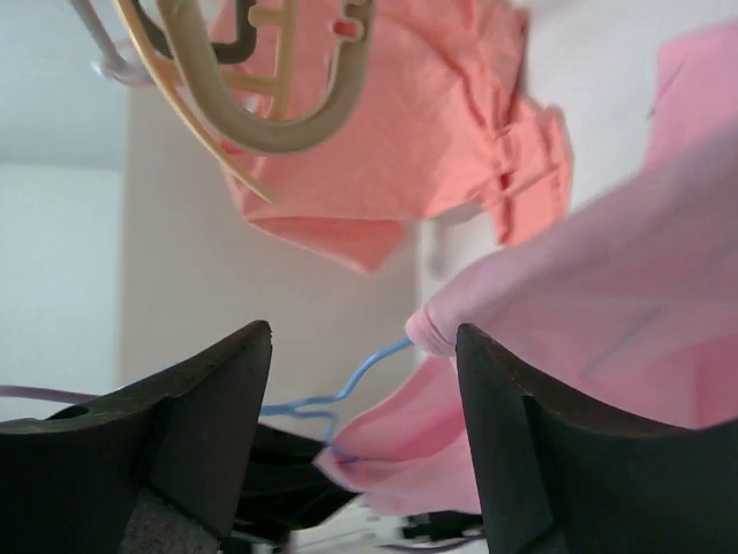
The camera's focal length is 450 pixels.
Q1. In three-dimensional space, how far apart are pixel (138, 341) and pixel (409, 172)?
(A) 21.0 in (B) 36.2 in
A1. A

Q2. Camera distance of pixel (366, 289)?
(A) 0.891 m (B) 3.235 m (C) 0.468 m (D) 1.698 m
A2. A

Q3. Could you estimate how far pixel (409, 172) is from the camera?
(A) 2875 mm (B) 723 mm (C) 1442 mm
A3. B

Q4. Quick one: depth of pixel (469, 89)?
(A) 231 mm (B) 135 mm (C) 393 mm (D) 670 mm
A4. D

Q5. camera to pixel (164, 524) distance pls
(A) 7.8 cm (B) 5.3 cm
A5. A

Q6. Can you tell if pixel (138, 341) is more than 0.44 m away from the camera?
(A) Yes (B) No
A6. A

